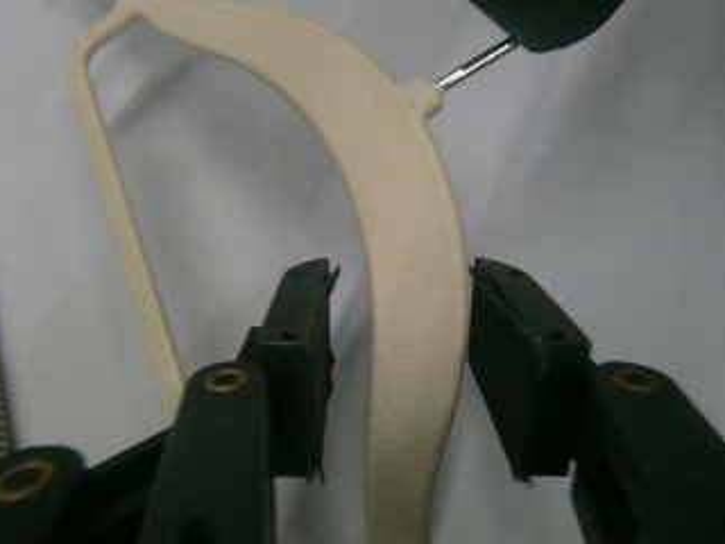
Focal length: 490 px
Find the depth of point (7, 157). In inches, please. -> 6 in
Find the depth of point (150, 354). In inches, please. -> 5 in
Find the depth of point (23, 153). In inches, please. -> 6 in
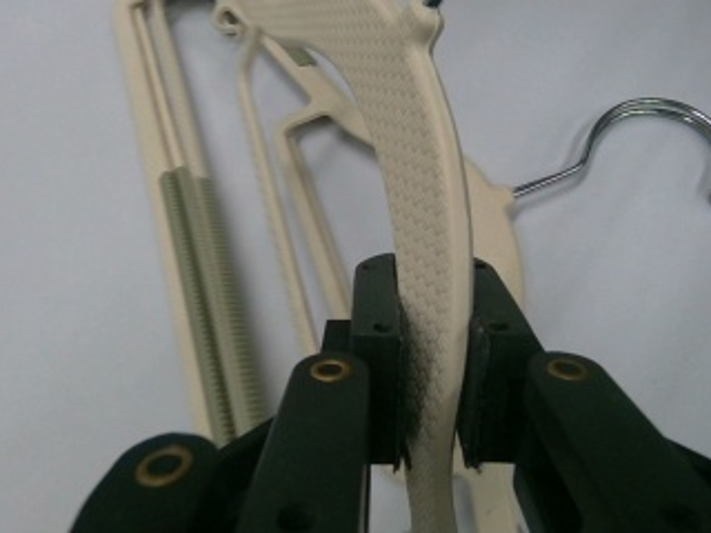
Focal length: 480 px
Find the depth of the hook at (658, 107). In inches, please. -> 7 in
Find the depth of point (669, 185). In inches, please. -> 7 in
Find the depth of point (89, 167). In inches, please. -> 9 in
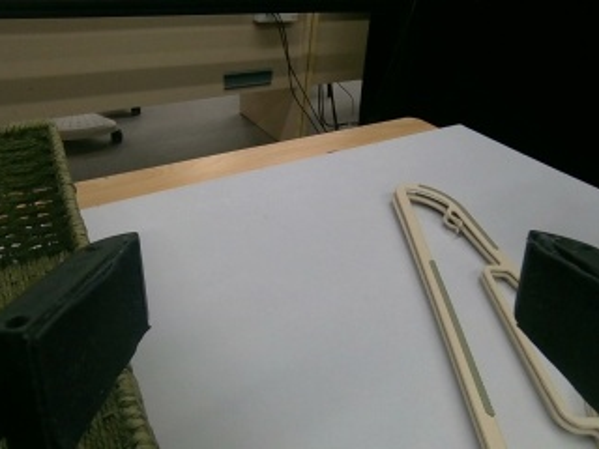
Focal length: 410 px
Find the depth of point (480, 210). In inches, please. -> 19 in
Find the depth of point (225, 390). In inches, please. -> 11 in
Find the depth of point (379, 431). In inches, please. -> 10 in
